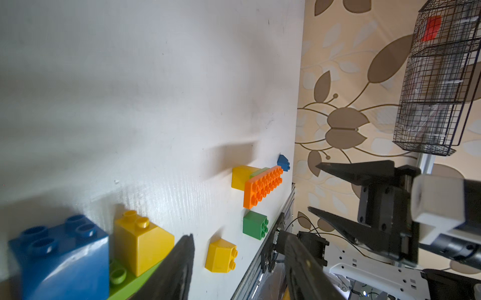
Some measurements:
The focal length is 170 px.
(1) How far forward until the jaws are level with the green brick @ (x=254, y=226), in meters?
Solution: Roughly 0.160 meters
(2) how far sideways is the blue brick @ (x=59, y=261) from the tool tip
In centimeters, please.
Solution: 8.4 centimeters to the left
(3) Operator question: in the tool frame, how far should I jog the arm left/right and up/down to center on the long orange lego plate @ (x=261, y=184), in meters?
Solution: 0.028 meters to the right, 0.049 meters down
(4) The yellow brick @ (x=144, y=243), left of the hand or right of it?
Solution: Left
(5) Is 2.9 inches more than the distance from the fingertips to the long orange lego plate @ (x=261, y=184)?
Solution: No
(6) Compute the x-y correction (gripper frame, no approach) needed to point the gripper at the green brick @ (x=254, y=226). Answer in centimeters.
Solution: 2.8 centimeters to the right, 17.8 centimeters down
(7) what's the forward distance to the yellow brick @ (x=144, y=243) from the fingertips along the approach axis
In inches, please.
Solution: Roughly 0.5 inches
